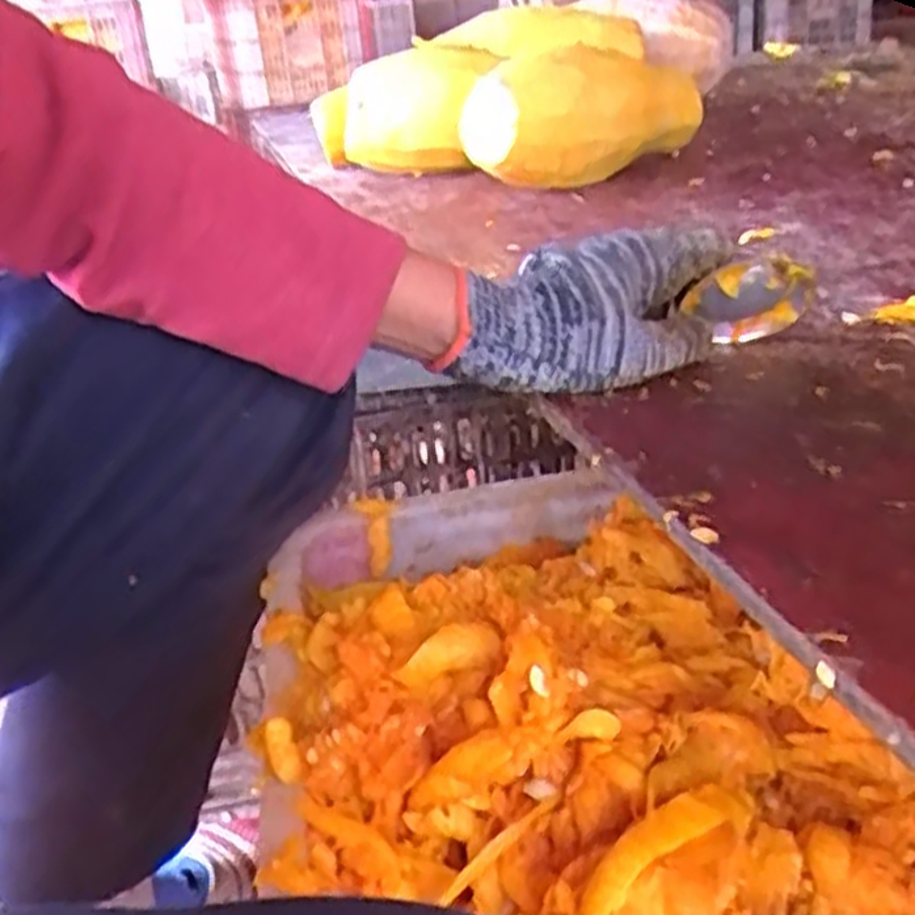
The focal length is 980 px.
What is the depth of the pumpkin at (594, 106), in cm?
80.1
